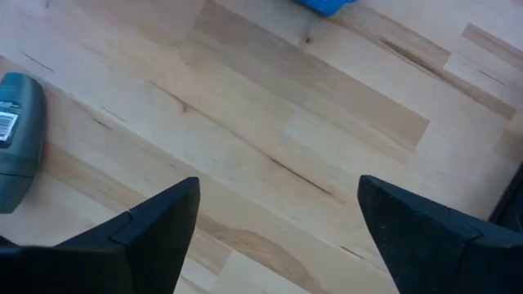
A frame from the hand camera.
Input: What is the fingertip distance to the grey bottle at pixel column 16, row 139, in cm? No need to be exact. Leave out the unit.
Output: 23
